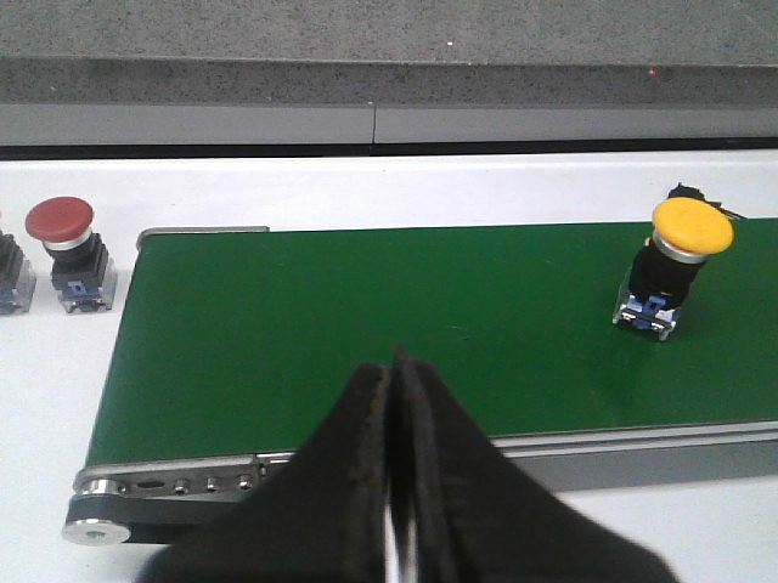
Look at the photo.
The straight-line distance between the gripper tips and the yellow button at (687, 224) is 252 millimetres.
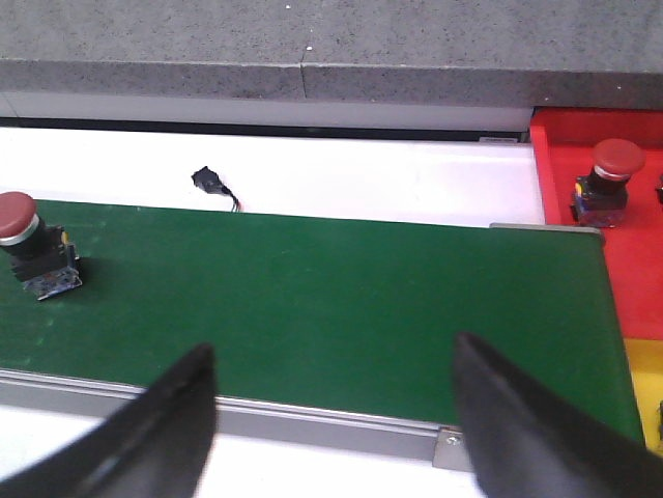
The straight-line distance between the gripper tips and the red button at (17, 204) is 293 millimetres.
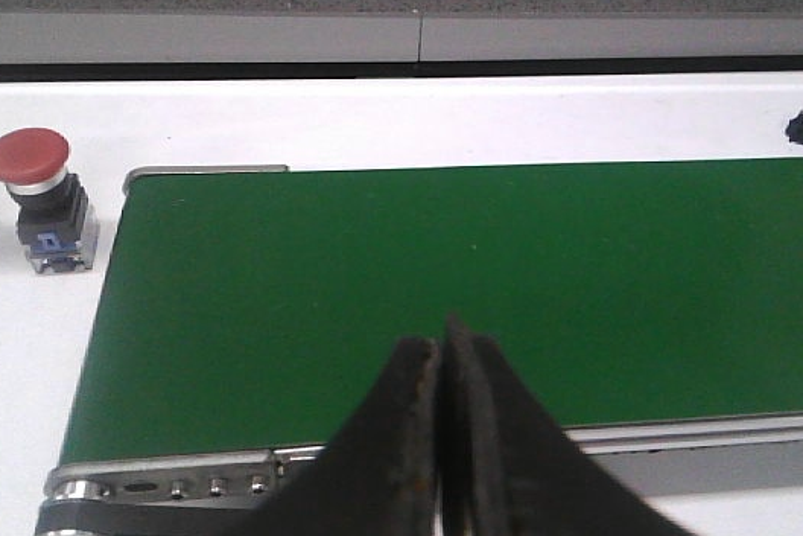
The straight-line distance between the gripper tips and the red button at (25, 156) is 328 millimetres.
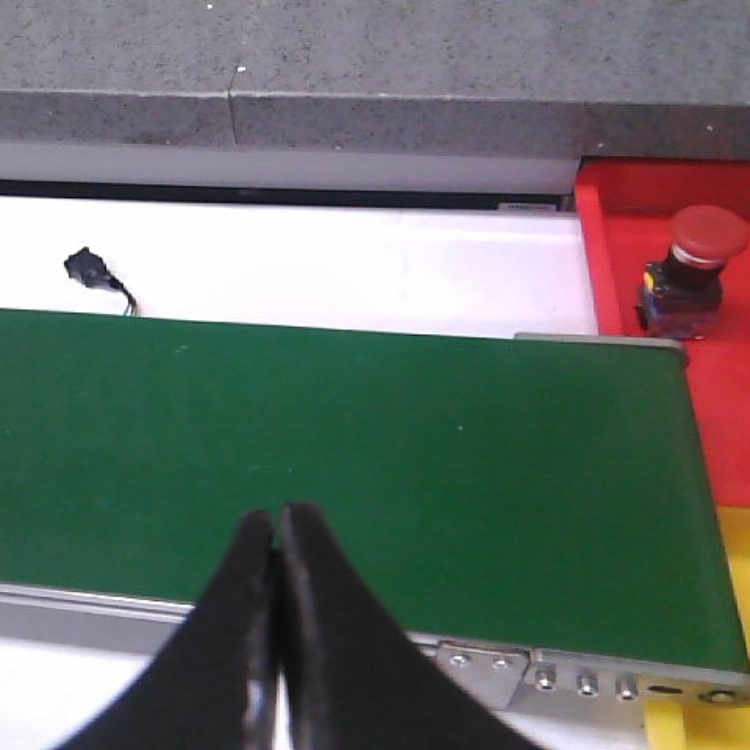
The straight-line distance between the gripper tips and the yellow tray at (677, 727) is 256 millimetres.
